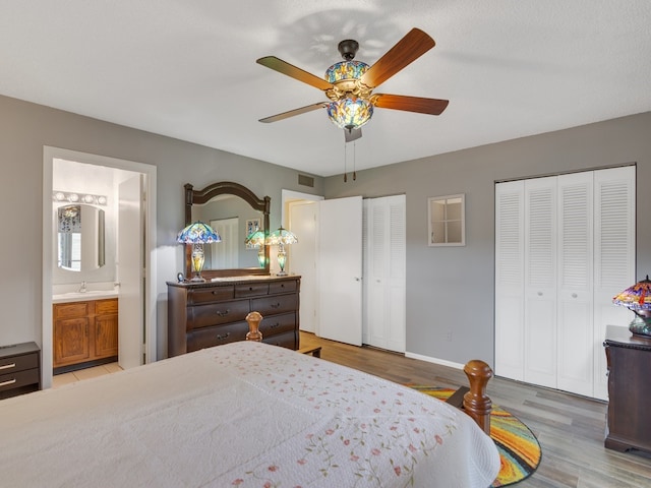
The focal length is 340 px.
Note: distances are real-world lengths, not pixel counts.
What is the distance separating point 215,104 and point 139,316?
2.19 m

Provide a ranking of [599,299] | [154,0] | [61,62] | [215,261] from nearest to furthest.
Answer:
1. [154,0]
2. [61,62]
3. [599,299]
4. [215,261]

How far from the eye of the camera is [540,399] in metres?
3.12

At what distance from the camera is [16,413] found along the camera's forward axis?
1.18 m

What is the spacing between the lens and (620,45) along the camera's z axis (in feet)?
6.22

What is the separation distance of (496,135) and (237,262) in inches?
124

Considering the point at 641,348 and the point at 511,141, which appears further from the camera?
the point at 511,141

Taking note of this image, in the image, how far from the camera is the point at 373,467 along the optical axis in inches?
36.7

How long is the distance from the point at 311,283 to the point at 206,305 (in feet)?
8.08

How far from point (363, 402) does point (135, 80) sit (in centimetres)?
249

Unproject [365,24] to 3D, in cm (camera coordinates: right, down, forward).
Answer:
(21, -113, 175)

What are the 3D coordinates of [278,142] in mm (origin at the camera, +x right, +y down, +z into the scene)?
(-511, -1093, 3641)

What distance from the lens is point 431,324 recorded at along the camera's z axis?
13.5 ft

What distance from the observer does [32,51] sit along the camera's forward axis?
6.45 feet

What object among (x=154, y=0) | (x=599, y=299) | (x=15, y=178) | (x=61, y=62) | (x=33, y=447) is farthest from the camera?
(x=599, y=299)

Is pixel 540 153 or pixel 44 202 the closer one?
pixel 44 202

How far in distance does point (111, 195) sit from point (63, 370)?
211cm

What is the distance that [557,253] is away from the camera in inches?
130

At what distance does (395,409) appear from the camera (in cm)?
125

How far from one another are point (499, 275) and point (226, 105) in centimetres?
319

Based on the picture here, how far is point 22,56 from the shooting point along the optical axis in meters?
2.02

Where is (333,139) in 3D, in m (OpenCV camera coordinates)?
(0.08, -1.09, 3.52)

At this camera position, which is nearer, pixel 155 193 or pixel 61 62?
pixel 61 62
